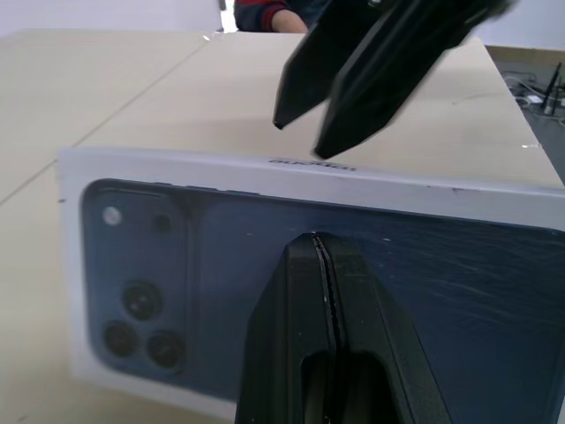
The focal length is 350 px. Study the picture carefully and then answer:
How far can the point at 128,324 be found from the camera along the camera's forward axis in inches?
4.71

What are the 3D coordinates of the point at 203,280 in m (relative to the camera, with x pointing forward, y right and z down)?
(0.112, -0.025, 0.022)

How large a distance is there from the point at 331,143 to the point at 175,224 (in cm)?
5.8

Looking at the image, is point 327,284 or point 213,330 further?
point 213,330

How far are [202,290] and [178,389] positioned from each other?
0.040m

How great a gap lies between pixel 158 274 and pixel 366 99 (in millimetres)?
87

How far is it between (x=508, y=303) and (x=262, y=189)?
0.254 ft

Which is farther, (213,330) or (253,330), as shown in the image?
(213,330)

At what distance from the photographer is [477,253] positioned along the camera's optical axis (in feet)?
0.319

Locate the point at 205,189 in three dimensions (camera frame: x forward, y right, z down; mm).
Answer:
(108, -24, -7)

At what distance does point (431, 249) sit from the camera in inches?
3.93

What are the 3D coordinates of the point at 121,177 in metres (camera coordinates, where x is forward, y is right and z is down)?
(0.111, -0.052, -0.012)

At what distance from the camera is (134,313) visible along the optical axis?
4.67 inches

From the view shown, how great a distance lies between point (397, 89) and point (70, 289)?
0.429 ft

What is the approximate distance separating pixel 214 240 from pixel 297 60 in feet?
0.292

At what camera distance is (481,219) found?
0.313 feet

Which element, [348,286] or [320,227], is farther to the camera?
[320,227]

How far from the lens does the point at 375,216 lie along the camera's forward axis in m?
0.100

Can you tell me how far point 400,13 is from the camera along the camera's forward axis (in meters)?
0.099

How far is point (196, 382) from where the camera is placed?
0.117m

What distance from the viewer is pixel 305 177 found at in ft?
0.334
